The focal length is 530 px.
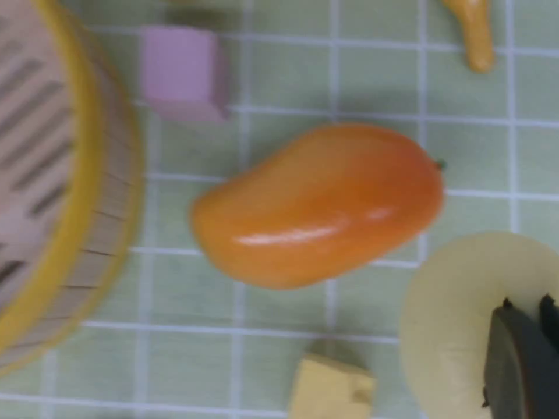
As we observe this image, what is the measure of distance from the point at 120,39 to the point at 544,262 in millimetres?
261

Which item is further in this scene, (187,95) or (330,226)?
(187,95)

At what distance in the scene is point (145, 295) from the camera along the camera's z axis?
11.25 inches

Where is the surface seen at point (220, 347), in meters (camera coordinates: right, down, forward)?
(-0.030, 0.072, 0.278)

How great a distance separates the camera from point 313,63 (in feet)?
0.959

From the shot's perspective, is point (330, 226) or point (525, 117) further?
point (525, 117)

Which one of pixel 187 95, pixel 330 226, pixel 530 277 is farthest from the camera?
pixel 187 95

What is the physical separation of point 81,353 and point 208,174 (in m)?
0.115

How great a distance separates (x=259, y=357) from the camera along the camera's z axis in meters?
0.275

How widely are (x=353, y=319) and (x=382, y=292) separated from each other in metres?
0.020

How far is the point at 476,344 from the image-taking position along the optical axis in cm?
11.5

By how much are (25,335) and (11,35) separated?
14.8 centimetres

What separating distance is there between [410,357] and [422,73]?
7.87 inches

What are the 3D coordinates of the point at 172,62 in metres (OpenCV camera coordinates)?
(-0.051, -0.071, 0.261)

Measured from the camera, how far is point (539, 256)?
120mm

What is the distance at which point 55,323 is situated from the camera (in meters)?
0.262

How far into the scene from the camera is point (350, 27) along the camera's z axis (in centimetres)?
29.3

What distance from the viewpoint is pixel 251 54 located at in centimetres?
29.6

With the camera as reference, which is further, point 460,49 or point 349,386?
point 460,49

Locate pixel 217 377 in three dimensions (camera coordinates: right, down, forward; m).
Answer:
(-0.032, 0.087, 0.277)

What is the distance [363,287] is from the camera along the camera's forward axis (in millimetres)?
274

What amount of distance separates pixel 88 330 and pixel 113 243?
53mm

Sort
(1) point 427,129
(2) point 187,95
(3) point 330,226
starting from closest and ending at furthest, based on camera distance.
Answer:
(3) point 330,226 < (2) point 187,95 < (1) point 427,129
